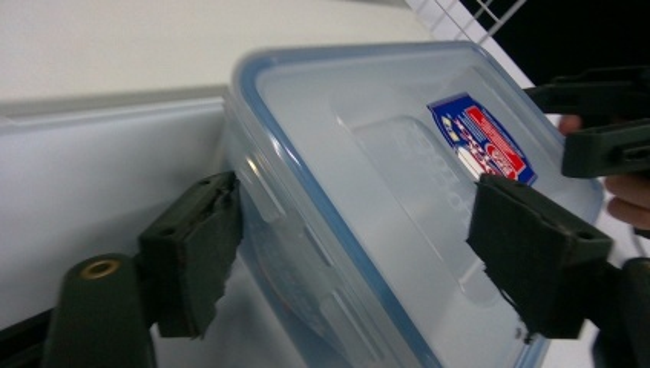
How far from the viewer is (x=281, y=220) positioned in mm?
92

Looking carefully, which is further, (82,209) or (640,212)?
(640,212)

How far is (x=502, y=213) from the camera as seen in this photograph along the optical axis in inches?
3.24

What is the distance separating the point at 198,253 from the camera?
70 millimetres

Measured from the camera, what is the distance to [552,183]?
160mm

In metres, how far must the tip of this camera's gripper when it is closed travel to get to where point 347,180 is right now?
0.017

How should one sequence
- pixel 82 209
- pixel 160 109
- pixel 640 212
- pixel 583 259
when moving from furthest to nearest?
1. pixel 640 212
2. pixel 160 109
3. pixel 82 209
4. pixel 583 259

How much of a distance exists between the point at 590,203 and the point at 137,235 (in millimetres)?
217

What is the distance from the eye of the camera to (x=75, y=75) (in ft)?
0.430

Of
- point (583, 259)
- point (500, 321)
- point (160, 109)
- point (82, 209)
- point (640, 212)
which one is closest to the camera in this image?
point (583, 259)

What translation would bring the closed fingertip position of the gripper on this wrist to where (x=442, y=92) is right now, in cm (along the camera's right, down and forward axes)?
(4.2, -4.3, 3.7)

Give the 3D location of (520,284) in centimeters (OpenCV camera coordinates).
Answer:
(4.5, 2.3, 7.6)

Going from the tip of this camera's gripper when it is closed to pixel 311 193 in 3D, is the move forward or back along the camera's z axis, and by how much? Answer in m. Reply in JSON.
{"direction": "back", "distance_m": 0.025}

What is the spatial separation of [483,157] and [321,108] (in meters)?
0.072

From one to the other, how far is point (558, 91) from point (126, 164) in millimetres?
260

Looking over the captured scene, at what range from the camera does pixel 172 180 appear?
0.142 metres

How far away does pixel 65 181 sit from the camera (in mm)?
122

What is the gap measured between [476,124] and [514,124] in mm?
40

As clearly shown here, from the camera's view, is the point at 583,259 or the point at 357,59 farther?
the point at 357,59

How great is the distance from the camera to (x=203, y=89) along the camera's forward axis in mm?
162

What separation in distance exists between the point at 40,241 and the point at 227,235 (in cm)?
7.4

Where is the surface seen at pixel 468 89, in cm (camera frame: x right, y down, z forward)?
(7.1, -4.7, 16.5)

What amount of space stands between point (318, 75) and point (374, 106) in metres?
0.023

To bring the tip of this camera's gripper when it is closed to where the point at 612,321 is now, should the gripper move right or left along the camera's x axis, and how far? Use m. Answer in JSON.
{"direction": "right", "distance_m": 0.043}

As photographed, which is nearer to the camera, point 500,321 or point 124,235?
point 500,321

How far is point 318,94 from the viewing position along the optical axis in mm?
109

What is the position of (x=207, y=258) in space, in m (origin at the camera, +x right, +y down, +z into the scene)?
(-0.026, 0.016, 0.074)
